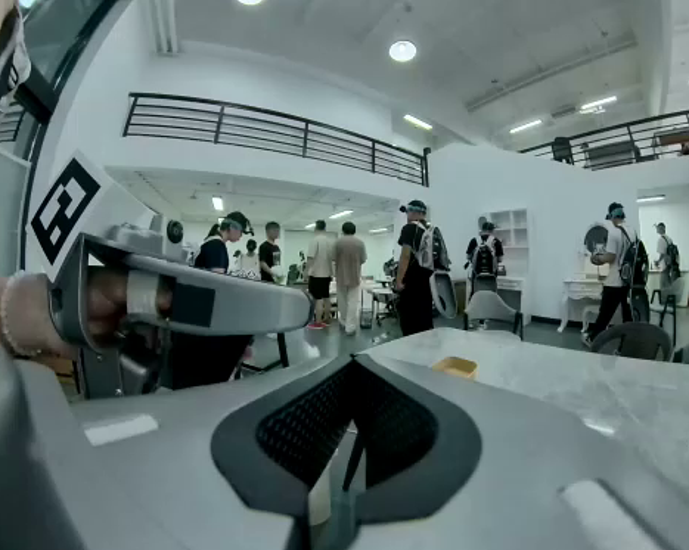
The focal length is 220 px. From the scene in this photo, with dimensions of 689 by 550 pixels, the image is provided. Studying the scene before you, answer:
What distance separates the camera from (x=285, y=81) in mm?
3225

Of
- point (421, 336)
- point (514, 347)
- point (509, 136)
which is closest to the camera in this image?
point (514, 347)

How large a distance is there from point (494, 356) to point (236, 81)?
15.939ft

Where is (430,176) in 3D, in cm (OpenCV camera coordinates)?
(190.9, -218.2, 446.5)

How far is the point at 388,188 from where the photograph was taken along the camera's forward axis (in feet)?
13.58

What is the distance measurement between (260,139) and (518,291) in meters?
4.68

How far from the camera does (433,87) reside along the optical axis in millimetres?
4368

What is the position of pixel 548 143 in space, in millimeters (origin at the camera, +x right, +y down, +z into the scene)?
(4427, -2729, 3259)

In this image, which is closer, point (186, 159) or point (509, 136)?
point (186, 159)

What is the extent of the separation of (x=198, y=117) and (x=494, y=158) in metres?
5.06

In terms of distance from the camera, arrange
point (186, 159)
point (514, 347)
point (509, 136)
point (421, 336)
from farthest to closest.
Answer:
point (509, 136), point (186, 159), point (421, 336), point (514, 347)

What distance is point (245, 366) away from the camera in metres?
2.00

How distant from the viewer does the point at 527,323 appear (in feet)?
9.35

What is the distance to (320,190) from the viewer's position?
3.84 metres

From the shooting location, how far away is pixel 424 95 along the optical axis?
436.0cm

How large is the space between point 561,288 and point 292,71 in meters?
5.90

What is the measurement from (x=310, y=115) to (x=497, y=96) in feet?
17.18

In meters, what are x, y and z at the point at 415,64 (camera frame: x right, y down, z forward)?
(1.584, -4.746, 3.622)

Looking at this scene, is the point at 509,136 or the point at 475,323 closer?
the point at 475,323

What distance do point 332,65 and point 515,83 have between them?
15.503ft

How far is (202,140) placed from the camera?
2.75m

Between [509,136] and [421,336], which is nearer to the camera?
[421,336]

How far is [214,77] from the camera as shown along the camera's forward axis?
2.65 m
